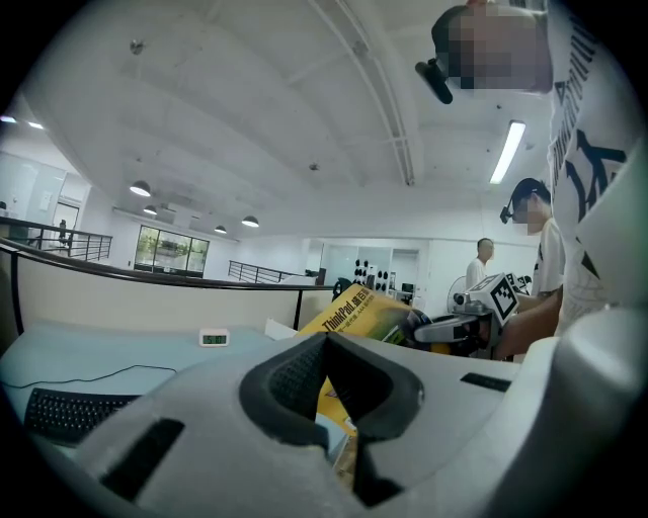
Q1. How far is the small white digital clock @ (213, 337) from me, looking through this camera?
1) 0.08 meters
2) 0.16 meters
3) 0.30 meters
4) 0.56 meters
A1. 4)

Q2. Point (456, 248): more than 1 meter from the lens or not?
1) No
2) Yes
A2. 2)

Q3. Let me check the distance from point (259, 204) to the small white digital clock @ (213, 337).
1) 3.41 meters
2) 5.57 meters
A3. 2)

Q4. Determine whether point (241, 174) or point (259, 204) is closer to the camera.
1) point (259, 204)
2) point (241, 174)
A4. 2)

